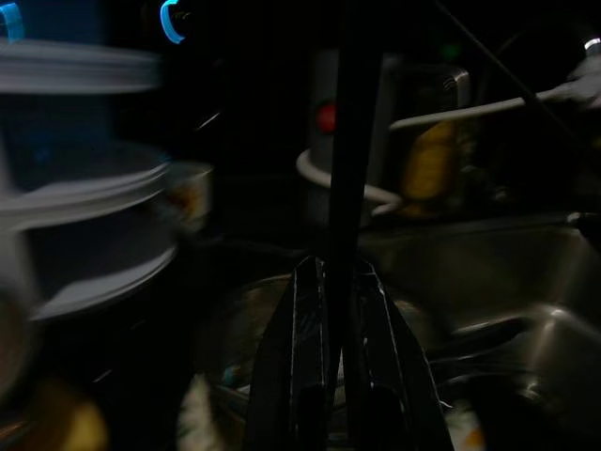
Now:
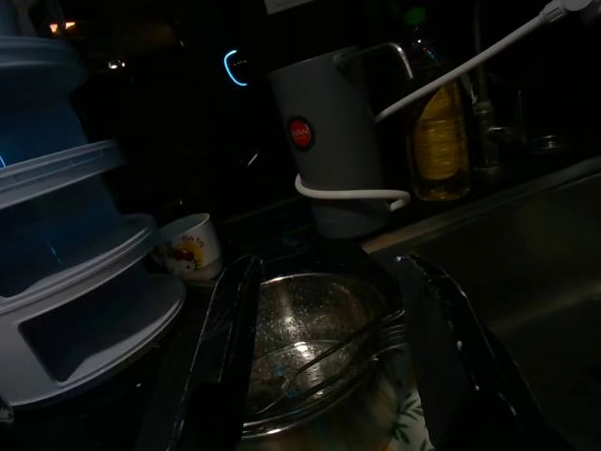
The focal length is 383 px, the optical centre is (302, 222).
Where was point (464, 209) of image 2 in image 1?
[433, 227]
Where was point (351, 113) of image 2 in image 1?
[380, 115]
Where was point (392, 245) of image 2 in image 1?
[377, 245]
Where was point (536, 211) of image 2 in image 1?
[483, 244]
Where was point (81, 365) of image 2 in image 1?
[74, 288]
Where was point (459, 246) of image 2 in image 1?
[423, 257]
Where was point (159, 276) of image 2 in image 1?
[143, 216]
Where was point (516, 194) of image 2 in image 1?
[473, 226]
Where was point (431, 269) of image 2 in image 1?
on the gripper
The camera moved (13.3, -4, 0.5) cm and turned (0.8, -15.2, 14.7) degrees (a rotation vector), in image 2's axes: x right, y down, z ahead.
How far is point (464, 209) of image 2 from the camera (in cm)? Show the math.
Same point in image 1: (433, 227)
Lens distortion: small
Corrected for the turn = (433, 227) rotated by (-0.8, 15.2, -14.7) degrees = (557, 181)
Shift in x = 557 - 464 = 93 px
Pixels from centre = 557 - 302 = 255 px
Depth = (focal length * move right - pixels from centre * move ahead) / shift = (383 * 13.3 - 255 * 0.5) / 93 = (5093.9 - 127.5) / 93 = 4966.4 / 93 = 53.4 cm
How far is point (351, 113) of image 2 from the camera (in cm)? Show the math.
Same point in image 1: (380, 115)
Lens distortion: small
Corrected for the turn = (380, 115) rotated by (-0.8, 15.2, -14.7) degrees = (460, 81)
Shift in x = 460 - 351 = 109 px
Pixels from centre = 460 - 302 = 158 px
Depth = (focal length * move right - pixels from centre * move ahead) / shift = (383 * 13.3 - 158 * 0.5) / 109 = (5093.9 - 79) / 109 = 5014.9 / 109 = 46.0 cm
